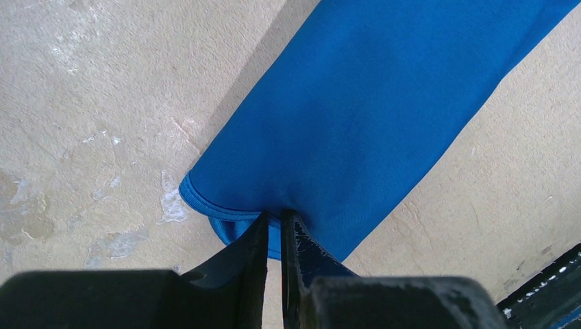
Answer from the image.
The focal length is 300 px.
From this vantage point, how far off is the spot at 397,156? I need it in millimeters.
The depth is 146 mm.
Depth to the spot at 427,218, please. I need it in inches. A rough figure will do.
About 7 in from the camera.
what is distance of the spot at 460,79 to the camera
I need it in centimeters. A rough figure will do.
The camera is 14 cm from the spot at 460,79.
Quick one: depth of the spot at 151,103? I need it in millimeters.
122 mm.
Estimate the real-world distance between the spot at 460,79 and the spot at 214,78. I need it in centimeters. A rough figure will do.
11 cm
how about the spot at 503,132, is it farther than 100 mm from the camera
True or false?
true
